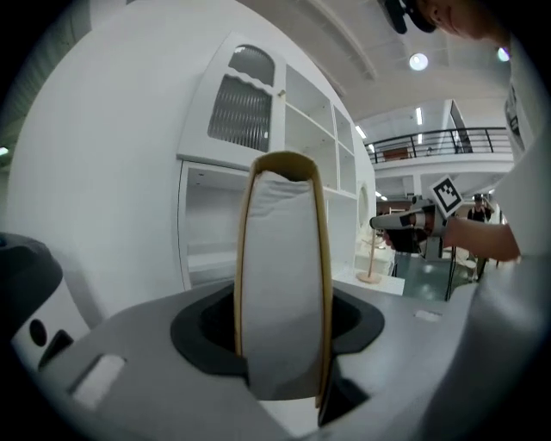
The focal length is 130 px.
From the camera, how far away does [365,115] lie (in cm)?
346.1

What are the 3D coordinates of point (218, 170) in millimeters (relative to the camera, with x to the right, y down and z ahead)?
(-141, -116, 287)

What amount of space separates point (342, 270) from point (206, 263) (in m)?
0.810

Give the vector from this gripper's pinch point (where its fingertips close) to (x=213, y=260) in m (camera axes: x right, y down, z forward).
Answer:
(-0.176, 0.056, 0.204)

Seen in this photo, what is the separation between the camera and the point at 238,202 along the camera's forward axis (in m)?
0.558

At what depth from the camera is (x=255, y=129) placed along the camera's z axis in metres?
0.329

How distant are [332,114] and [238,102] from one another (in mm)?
622

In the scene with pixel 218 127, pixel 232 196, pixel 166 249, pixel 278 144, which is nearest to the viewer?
pixel 166 249

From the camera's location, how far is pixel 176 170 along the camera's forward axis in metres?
0.231

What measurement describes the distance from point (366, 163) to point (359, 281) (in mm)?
1885

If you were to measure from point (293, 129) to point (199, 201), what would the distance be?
21.19 inches

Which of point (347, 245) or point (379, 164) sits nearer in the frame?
point (347, 245)

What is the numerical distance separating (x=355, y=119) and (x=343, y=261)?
5.589 m

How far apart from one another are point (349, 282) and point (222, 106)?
92.8 centimetres

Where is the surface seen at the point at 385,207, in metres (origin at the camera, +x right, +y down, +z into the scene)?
(5.104, -0.559, 5.073)

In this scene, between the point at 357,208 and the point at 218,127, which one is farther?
the point at 357,208

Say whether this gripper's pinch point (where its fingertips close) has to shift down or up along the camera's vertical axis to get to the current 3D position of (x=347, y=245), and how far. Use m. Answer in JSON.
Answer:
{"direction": "down", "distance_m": 0.136}

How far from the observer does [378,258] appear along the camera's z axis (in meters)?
0.948

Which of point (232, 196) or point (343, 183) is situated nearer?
point (232, 196)

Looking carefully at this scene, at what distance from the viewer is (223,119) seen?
0.271m

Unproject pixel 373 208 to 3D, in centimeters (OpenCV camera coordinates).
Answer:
(163.1, -17.2, 190.5)

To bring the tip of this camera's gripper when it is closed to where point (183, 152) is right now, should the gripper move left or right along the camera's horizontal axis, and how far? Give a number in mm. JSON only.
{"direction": "left", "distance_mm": 205}

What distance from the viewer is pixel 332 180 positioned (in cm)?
64.6

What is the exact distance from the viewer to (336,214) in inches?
36.47

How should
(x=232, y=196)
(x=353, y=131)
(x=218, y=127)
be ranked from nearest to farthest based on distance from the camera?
(x=218, y=127) → (x=232, y=196) → (x=353, y=131)

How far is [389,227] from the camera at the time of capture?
0.205m

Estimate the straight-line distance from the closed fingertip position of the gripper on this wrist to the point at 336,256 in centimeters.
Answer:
96.3
